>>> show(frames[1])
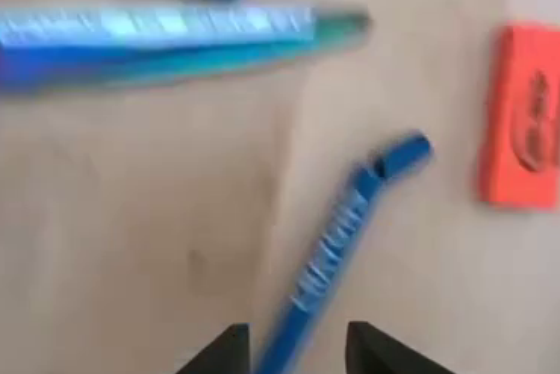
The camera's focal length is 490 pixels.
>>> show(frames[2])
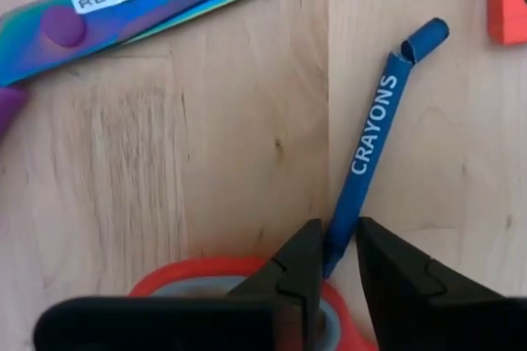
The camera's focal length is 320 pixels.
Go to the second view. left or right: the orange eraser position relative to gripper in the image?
right
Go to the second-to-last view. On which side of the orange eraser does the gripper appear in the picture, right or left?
left
